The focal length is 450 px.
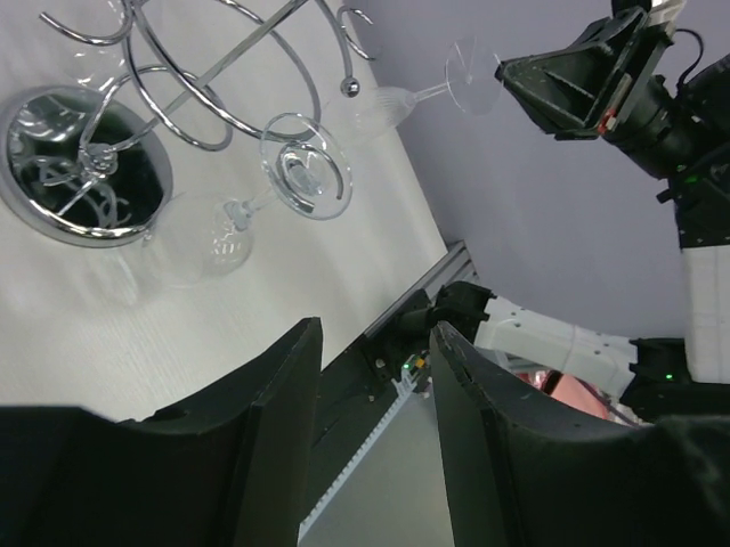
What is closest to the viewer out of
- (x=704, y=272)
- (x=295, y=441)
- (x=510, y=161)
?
(x=295, y=441)

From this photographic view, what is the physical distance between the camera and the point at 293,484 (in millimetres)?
110

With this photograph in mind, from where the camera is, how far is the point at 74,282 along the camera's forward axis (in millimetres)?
379

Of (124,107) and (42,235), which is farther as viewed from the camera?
(124,107)

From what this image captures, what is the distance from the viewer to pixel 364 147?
0.75 metres

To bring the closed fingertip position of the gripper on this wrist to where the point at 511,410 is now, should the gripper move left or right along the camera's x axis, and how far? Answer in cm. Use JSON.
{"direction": "right", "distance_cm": 2.3}

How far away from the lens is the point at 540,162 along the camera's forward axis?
0.78 metres

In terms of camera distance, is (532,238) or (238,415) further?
(532,238)

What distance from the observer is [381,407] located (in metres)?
0.63

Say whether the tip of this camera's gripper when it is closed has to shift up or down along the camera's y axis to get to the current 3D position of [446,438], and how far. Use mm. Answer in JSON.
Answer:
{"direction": "down", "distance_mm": 25}

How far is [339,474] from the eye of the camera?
54.7cm

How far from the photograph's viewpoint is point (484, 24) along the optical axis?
0.74m

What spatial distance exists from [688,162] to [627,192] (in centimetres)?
36.9

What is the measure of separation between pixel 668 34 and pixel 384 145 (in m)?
0.50

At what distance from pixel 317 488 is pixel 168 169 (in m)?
0.39

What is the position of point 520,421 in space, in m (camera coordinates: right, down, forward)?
(0.023, 0.022, 0.068)

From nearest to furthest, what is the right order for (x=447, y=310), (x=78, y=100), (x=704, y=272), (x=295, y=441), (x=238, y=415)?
(x=238, y=415) < (x=295, y=441) < (x=78, y=100) < (x=704, y=272) < (x=447, y=310)

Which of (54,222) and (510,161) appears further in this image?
(510,161)

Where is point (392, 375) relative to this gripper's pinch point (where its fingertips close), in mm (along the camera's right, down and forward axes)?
(32, 130, 507)

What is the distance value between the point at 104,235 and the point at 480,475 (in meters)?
0.41

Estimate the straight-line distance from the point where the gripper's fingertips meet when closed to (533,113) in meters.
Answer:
0.30

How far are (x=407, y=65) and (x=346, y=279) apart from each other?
457mm

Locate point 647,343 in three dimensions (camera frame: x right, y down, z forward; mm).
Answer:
(349, 88, 557)

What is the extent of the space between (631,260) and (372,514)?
1.964ft

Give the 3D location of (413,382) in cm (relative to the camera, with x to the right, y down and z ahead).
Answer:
(6.7, 17.1, 70.4)

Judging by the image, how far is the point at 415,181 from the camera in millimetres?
849

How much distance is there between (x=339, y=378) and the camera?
0.58 m
